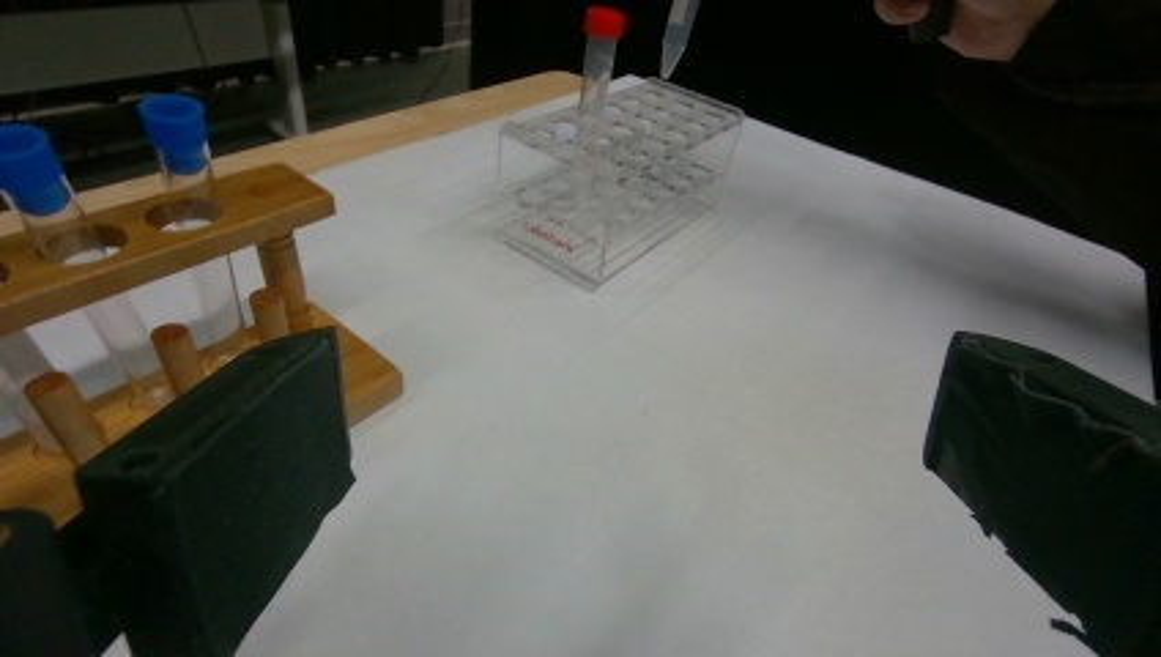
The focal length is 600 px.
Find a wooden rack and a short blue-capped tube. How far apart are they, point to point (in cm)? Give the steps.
Wooden rack: pixel (272, 198), depth ≈ 21.6 cm
Short blue-capped tube: pixel (34, 184), depth ≈ 15.6 cm
Difference in the image plane ≈ 3.4 cm
Depth difference = 21.6 - 15.6 = 6.0 cm
Total distance = √(difference in the image plane² + depth difference²) = √(3.4² + 6.0²) = 6.9 cm
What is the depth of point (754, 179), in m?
0.497
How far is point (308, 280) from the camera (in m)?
0.318
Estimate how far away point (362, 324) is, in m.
0.297
